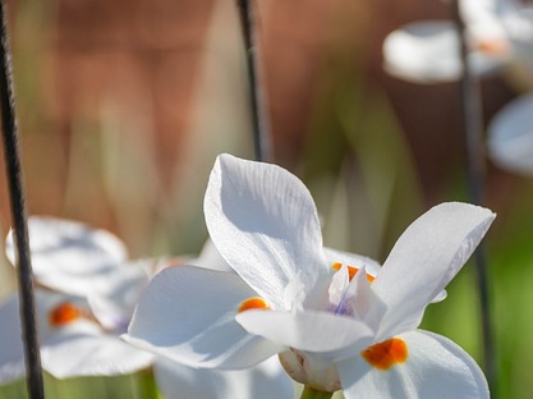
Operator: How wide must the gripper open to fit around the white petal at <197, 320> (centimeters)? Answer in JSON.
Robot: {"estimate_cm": 1.6}
